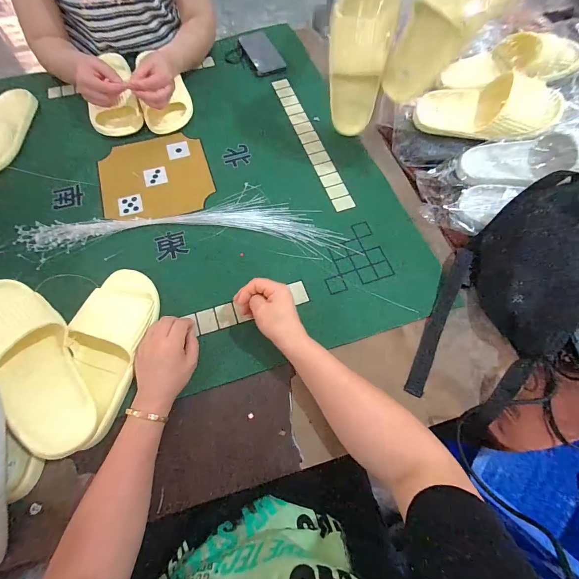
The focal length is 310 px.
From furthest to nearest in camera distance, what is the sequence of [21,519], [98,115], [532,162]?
1. [98,115]
2. [532,162]
3. [21,519]

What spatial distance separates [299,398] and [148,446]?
210 millimetres

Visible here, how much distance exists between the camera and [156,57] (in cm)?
60.1

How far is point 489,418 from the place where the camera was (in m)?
0.45

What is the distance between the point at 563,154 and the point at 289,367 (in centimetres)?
55.7

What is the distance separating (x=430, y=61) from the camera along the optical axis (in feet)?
1.58

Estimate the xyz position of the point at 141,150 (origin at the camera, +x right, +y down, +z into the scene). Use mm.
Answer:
(-318, -298, 651)

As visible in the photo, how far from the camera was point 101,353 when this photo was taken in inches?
17.88

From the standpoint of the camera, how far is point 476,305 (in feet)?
1.68

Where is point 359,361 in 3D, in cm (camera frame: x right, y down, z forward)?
(10.6, 11.0, 48.5)

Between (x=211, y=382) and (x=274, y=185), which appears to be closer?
(x=211, y=382)

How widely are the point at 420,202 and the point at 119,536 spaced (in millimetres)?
667

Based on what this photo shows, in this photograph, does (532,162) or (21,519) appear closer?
(21,519)

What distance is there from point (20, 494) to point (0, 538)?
0.149 feet

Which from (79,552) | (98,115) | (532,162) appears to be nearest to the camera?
(79,552)

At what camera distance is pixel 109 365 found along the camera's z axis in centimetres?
44.7

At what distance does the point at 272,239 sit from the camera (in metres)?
0.55

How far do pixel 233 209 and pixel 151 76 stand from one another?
307 mm

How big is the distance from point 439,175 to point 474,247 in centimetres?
16.1

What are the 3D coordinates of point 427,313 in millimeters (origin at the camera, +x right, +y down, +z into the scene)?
(215, 37, 501)

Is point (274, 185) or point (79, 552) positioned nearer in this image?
point (79, 552)

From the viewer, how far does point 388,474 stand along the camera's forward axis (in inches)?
14.68

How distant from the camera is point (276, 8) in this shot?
2109 millimetres
